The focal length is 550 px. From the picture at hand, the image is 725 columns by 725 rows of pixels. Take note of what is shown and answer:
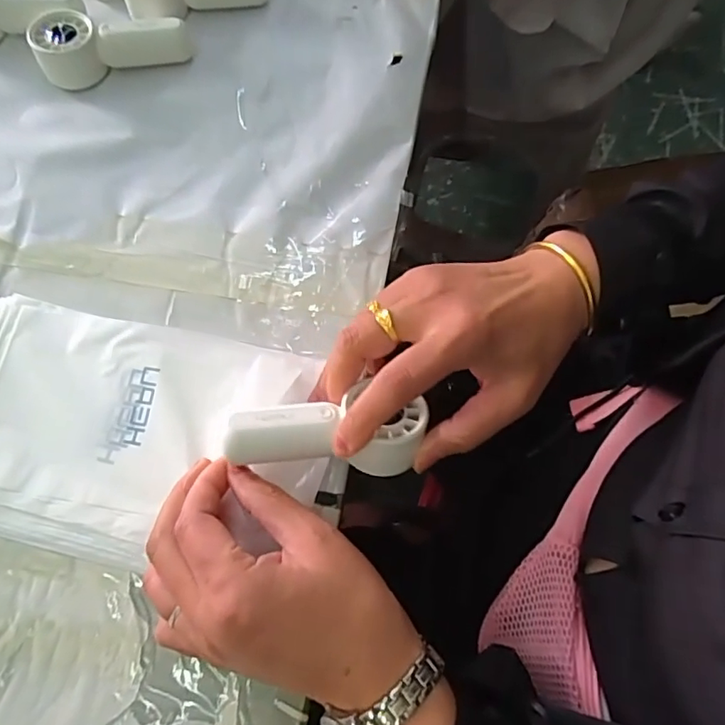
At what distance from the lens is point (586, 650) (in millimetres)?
315

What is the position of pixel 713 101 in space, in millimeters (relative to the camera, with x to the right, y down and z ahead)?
(825, -617, 1295)

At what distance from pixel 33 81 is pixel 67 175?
9.9 centimetres

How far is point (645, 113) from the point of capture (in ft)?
4.306

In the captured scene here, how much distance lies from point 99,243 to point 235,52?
18.9 cm

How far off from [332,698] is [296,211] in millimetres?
287

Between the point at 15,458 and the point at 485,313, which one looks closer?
the point at 485,313

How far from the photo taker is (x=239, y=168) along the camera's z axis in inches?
15.41

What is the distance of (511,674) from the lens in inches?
12.11

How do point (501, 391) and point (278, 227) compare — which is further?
point (278, 227)

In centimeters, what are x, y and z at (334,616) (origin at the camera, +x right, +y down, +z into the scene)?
(-1.3, 11.0, 24.5)

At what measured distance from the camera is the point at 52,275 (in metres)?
0.357

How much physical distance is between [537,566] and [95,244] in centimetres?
35.8

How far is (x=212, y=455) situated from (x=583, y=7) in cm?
54.0

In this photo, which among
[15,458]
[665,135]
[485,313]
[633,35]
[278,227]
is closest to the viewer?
[485,313]

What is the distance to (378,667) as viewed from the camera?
24.6cm

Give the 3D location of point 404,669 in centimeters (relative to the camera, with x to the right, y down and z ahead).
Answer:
(1.8, 13.5, 24.9)

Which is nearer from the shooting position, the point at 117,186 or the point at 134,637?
the point at 134,637

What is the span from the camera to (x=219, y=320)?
0.354 m

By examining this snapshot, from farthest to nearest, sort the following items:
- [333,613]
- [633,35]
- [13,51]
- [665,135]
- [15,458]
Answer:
[665,135] → [633,35] → [13,51] → [15,458] → [333,613]

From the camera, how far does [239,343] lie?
34.0cm

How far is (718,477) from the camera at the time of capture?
0.712 ft

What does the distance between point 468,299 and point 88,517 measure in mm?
243
